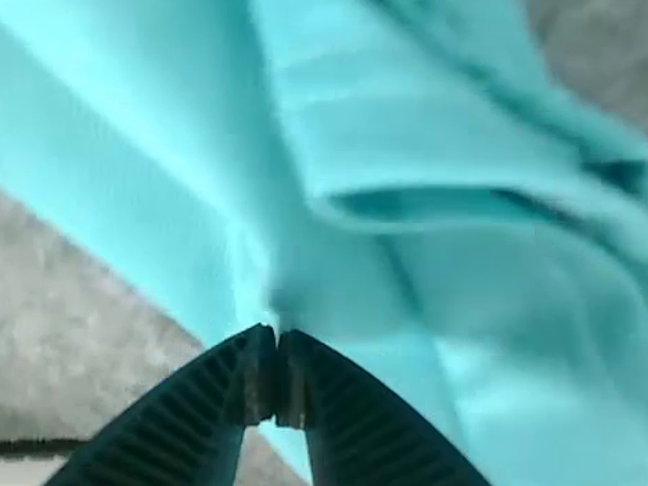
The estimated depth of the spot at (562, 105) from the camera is 10.7 centimeters.
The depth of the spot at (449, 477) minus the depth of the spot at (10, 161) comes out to -5.8 centimeters.
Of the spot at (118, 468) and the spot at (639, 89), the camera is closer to the spot at (118, 468).
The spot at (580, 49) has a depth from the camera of 10.9 centimeters.
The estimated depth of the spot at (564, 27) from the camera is 10.7 centimeters.
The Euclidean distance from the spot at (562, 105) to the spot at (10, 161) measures 12.1 centimeters.
